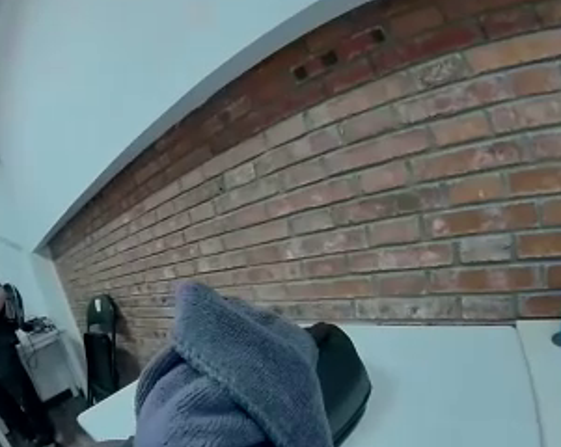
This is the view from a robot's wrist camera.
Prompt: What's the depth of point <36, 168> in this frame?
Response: 52 inches

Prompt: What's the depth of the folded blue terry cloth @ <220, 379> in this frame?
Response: 3 inches

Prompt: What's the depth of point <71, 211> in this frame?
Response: 50 inches

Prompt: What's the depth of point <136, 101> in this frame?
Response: 32 inches

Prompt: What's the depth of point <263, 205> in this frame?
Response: 33 inches

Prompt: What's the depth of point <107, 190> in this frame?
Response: 48 inches

